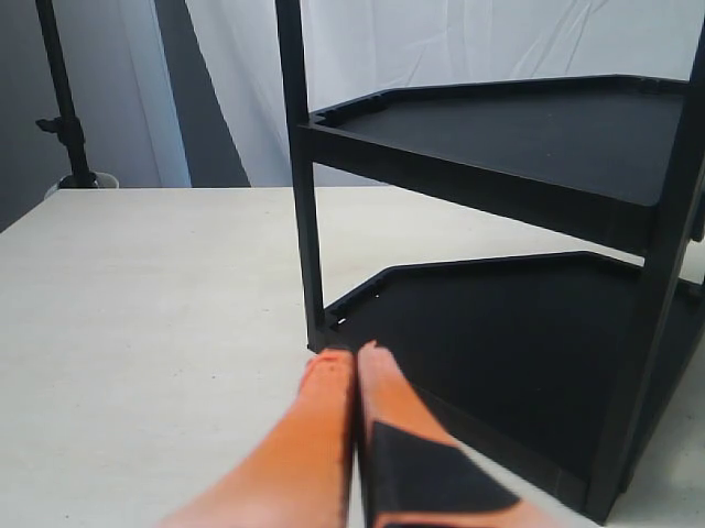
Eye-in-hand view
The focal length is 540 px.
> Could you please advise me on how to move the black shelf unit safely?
Hold it firmly by its frame with both hands and keep it upright as you lift it.
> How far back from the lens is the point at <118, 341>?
~0.454 meters
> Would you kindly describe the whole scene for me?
A black rack with flat, angled-corner shelves stands on a pale tabletop, and its visible shelves are empty. Orange and black gripper fingers reach in from the bottom of the view. Behind the table are pale hanging sheets and a dark pole with a clamp knob.
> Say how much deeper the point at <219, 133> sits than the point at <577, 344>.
~0.703 meters
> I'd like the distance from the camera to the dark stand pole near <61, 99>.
~0.840 meters
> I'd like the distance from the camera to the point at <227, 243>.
~0.611 meters
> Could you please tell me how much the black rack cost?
Sorry, I can't tell from the photo.
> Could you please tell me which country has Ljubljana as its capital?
Slovenia.
